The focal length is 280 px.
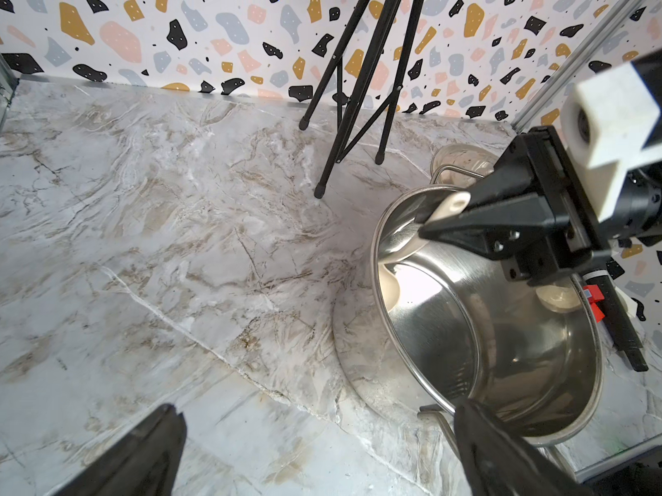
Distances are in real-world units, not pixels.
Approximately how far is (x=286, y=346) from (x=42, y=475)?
26.3 centimetres

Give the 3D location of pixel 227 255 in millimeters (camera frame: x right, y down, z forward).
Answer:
(-154, 11, 407)

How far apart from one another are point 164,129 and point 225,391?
420mm

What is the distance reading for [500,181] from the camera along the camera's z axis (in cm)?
20.3

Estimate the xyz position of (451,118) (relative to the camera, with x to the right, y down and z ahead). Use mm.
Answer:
(314, -315, 755)

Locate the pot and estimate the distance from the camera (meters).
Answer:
(486, 344), 0.433 meters

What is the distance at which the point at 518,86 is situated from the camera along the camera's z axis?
772mm

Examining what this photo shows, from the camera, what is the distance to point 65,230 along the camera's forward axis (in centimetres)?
35.8

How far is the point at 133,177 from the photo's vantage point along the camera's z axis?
42.1 cm

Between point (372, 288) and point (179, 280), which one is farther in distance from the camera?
point (179, 280)

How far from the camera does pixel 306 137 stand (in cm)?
57.2

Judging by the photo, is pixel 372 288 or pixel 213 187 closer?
pixel 372 288

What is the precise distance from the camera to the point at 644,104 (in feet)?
0.41

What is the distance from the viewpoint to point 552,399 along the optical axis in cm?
30.0

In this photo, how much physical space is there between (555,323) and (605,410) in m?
0.27

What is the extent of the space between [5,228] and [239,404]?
0.37 m

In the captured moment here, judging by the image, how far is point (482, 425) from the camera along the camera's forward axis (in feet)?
0.26

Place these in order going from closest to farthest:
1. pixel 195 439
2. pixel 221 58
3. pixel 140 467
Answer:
1. pixel 140 467
2. pixel 195 439
3. pixel 221 58
